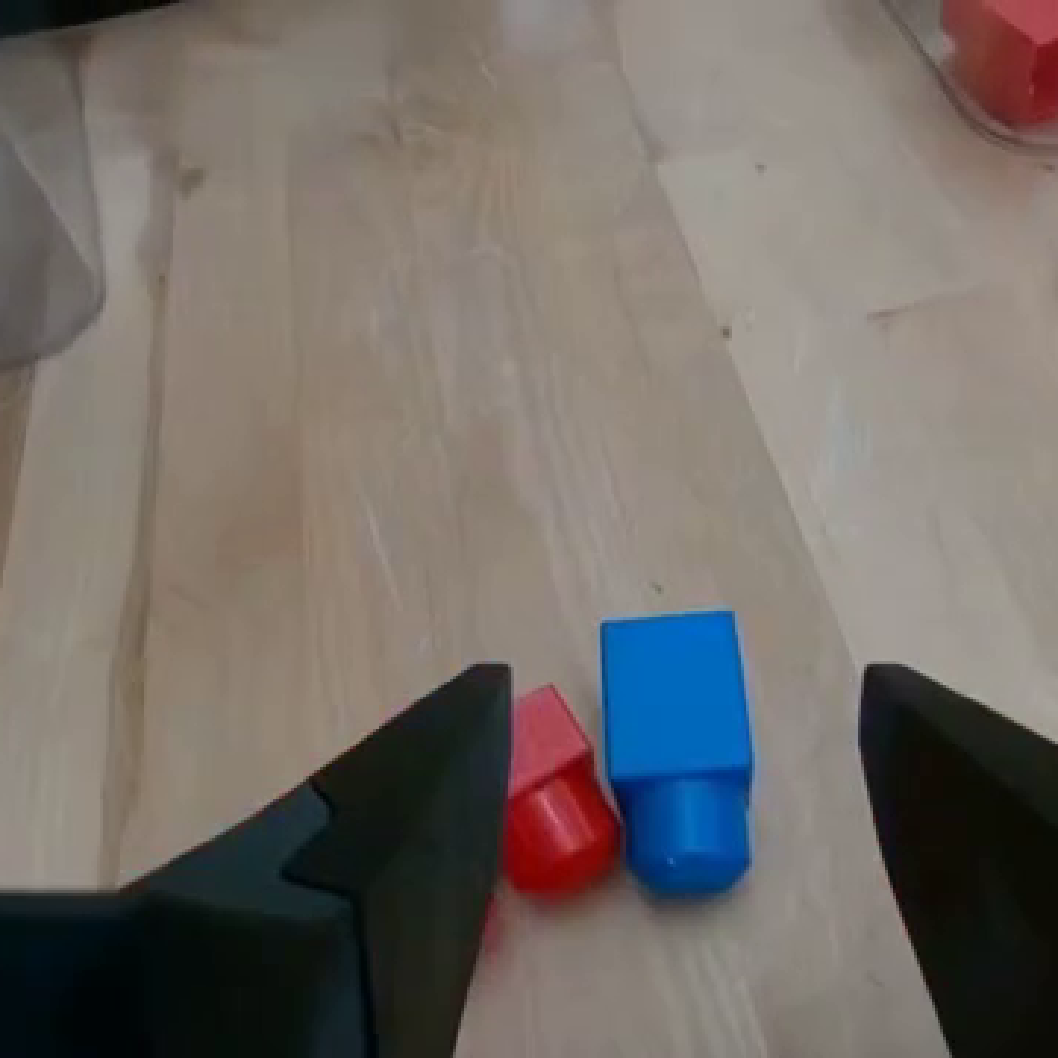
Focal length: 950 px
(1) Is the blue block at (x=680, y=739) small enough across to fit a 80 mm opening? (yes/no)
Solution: Yes
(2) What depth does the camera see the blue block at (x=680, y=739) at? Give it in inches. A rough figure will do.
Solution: 8 in
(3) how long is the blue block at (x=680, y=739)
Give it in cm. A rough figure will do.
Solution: 6 cm
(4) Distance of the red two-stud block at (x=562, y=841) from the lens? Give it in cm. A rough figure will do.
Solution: 20 cm
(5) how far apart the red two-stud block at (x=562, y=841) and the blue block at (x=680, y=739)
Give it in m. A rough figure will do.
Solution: 0.03 m
